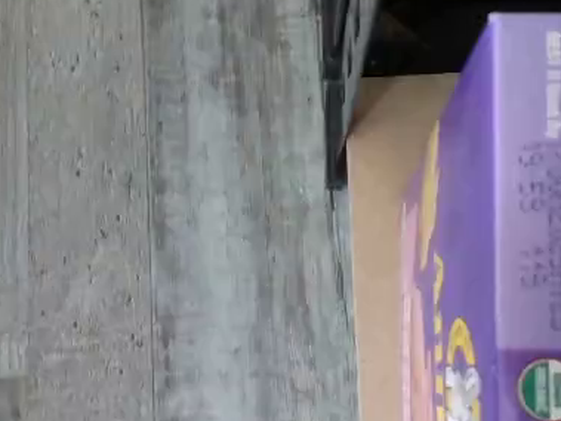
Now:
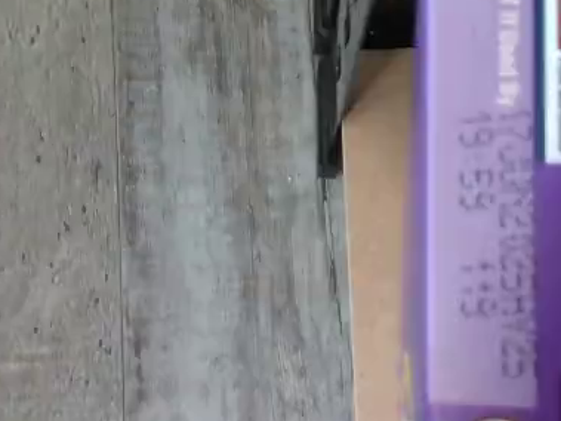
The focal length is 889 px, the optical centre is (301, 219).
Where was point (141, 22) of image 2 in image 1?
[168, 52]
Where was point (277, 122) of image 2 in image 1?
[289, 140]
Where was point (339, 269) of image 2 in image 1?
[345, 271]
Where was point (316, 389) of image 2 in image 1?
[324, 378]
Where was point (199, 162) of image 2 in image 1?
[220, 176]
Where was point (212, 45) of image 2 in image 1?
[231, 72]
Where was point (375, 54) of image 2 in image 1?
[375, 81]
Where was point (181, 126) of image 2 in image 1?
[204, 144]
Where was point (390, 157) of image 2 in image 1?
[388, 171]
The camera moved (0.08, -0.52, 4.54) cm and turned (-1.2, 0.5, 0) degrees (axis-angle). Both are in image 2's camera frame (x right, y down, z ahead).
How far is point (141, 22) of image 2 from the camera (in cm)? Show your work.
Same point in image 1: (168, 52)
Lens distortion: small
Without the rotation = (168, 52) rotated by (1.2, -0.5, 0) degrees = (159, 32)
Disparity in x = 159 - 141 = 18 px
Pixels from centre = 159 - 301 = -142 px
Depth = (focal length * move right - pixels from centre * move ahead) / disparity = (889 * 0.08 - (-142) * 4.54) / 18 = (71.12 - (-644.68)) / 18 = 715.8 / 18 = 39.8 cm
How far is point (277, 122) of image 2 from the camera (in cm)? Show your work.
Same point in image 1: (289, 140)
Lens distortion: small
Without the rotation = (289, 140) rotated by (1.2, -0.5, 0) degrees = (281, 121)
Disparity in x = 281 - 277 = 4 px, too small to triangulate
Estimated depth ~ 38.5 cm
